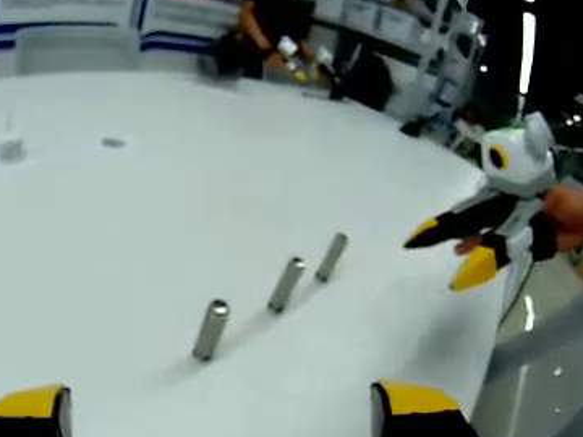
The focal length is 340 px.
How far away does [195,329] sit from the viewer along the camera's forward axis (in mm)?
255

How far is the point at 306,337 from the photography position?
0.291 meters

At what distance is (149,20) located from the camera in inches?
74.89

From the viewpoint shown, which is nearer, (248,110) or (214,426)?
(214,426)

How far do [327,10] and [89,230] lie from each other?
2.857 metres

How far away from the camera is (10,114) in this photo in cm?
46.6

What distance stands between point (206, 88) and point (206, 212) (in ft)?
2.447

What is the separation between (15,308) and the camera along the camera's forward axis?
0.639 feet

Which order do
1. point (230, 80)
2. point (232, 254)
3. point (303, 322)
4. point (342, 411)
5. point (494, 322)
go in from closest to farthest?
point (342, 411)
point (303, 322)
point (232, 254)
point (494, 322)
point (230, 80)

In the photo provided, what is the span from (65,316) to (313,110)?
1.085 meters

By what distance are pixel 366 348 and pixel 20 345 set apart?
293mm

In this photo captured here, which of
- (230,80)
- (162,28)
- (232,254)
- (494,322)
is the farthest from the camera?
(162,28)

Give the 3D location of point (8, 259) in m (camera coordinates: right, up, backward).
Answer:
(-0.247, -0.036, -0.227)

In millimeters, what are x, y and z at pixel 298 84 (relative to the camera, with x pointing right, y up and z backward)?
(59, 684, -1685)

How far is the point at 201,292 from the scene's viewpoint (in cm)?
29.2

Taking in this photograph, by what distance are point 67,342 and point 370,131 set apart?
3.799 ft

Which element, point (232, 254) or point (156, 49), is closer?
point (232, 254)

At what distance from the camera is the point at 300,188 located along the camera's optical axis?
55.4cm

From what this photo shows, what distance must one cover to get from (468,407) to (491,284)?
0.303m

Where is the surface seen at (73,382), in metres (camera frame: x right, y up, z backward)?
(-0.138, -0.110, -0.174)

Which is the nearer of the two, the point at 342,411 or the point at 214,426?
the point at 214,426

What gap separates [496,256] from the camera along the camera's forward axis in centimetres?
28.9

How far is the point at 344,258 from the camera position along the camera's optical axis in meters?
0.423
